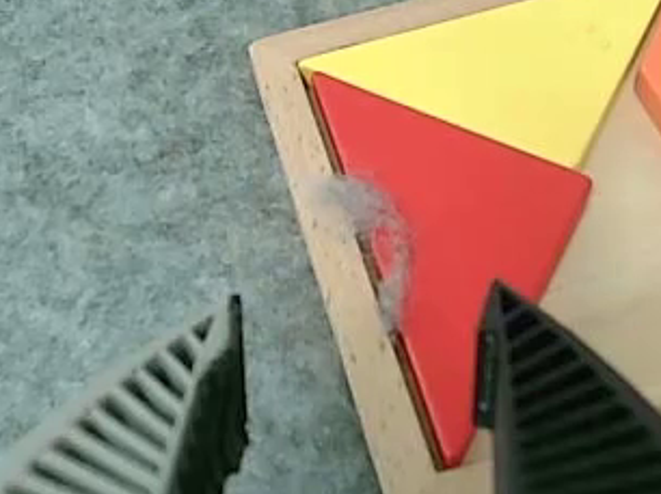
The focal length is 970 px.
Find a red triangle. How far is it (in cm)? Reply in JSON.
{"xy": [489, 212], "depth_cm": 20.2}
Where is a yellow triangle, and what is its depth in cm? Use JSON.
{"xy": [525, 72], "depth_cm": 22.3}
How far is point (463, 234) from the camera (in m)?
0.200
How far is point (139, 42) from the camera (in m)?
0.250
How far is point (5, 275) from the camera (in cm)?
21.4
